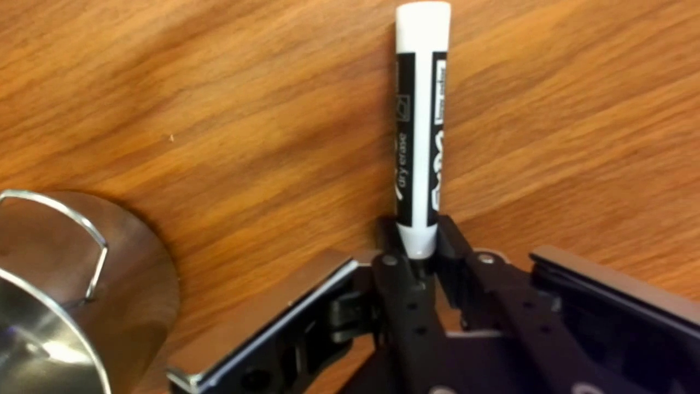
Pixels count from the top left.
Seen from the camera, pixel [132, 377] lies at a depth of 5.3 inches.
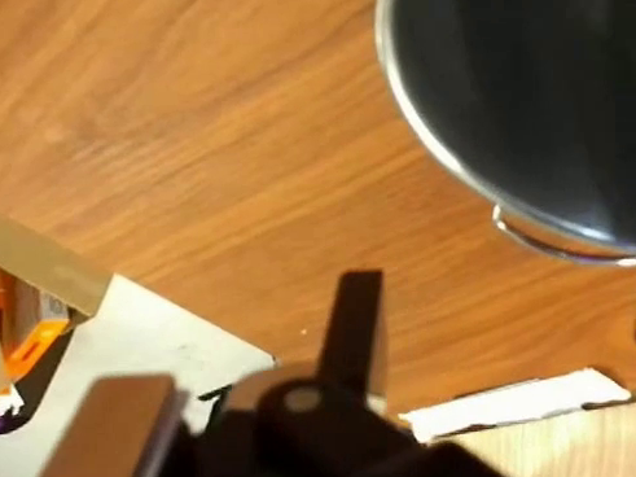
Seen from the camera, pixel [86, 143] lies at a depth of 12.5 inches.
